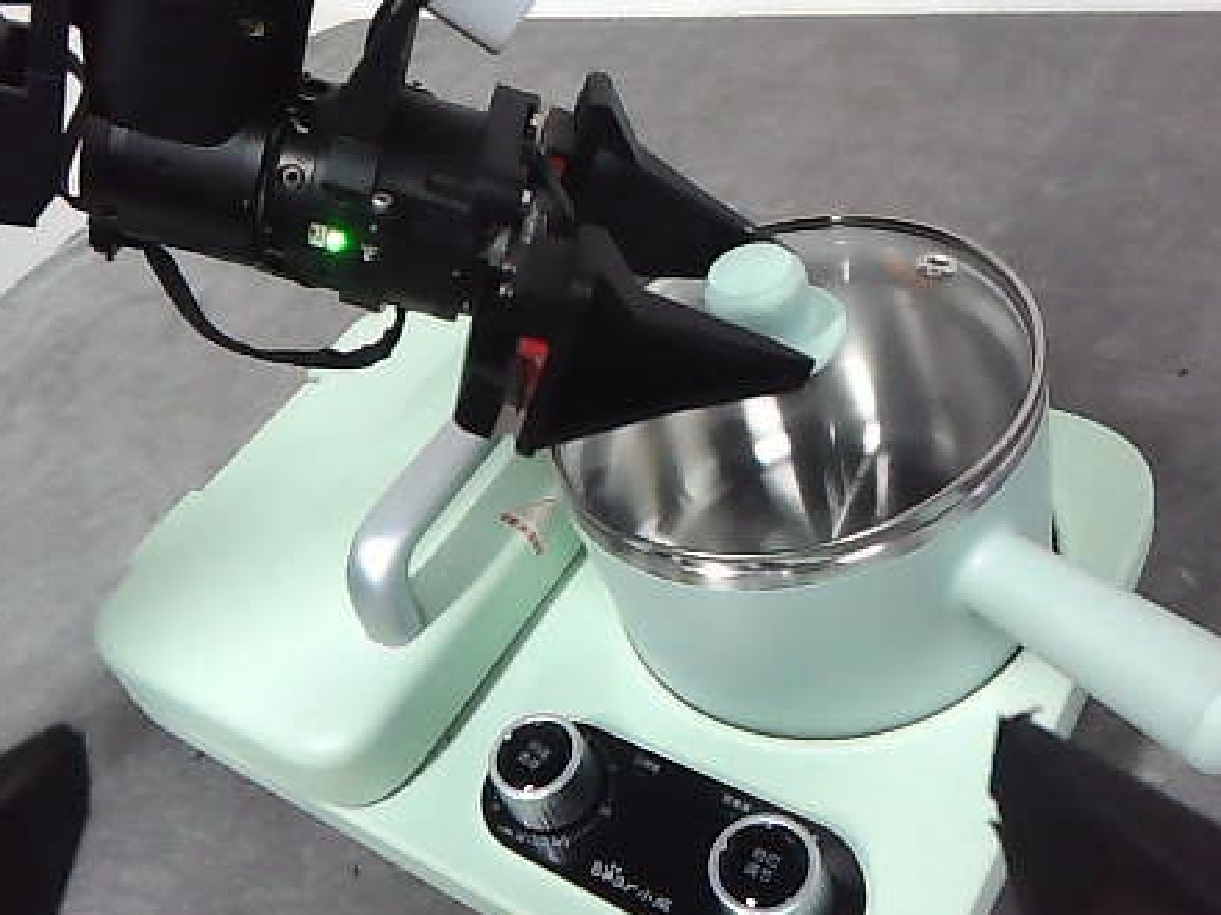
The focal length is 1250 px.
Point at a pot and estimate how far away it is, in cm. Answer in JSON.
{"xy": [822, 555], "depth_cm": 34.1}
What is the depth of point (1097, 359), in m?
0.552
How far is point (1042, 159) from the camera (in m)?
0.663
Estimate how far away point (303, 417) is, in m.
0.562
